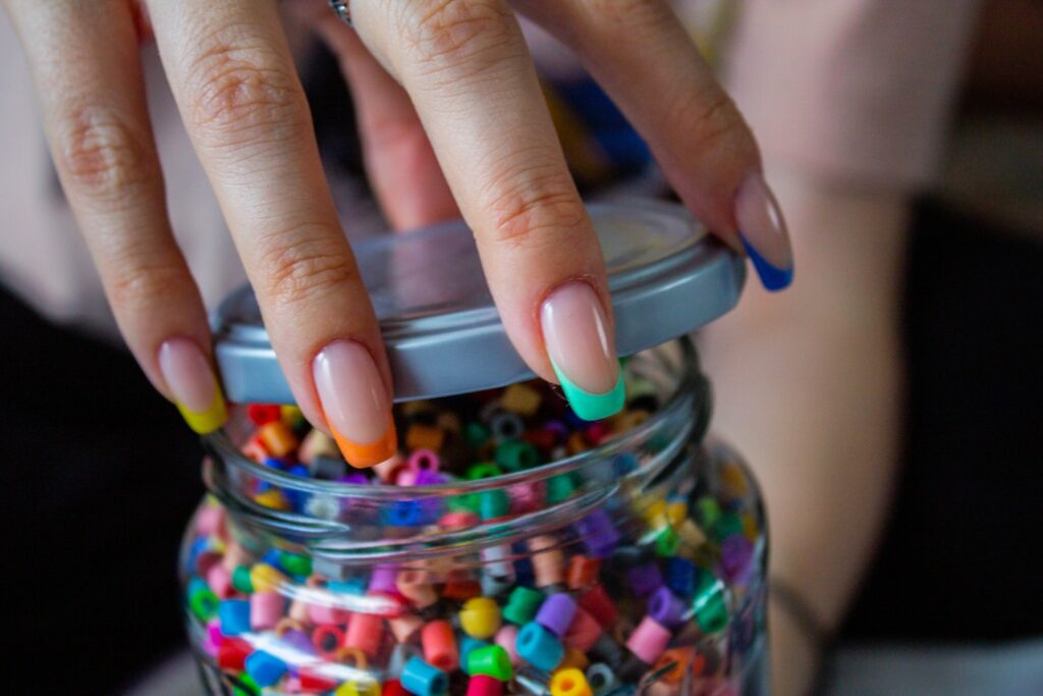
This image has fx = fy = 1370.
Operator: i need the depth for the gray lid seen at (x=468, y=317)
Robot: 6.5in
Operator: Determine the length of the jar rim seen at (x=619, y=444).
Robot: 2.6in
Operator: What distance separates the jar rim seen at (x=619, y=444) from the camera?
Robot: 7.1in
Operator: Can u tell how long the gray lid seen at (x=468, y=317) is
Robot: 2.6in
